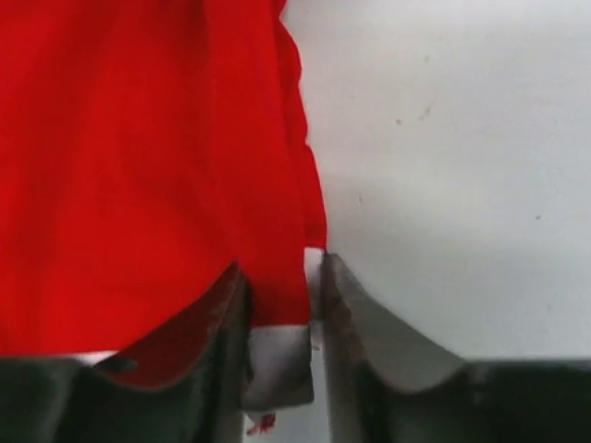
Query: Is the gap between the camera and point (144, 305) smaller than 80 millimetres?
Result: Nope.
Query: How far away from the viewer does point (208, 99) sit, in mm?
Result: 160 millimetres.
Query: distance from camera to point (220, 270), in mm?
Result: 163 millimetres.
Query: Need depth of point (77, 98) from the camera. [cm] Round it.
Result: 18 centimetres.
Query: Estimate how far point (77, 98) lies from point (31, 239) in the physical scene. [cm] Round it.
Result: 5 centimetres.
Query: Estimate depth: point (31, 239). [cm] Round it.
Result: 19 centimetres.
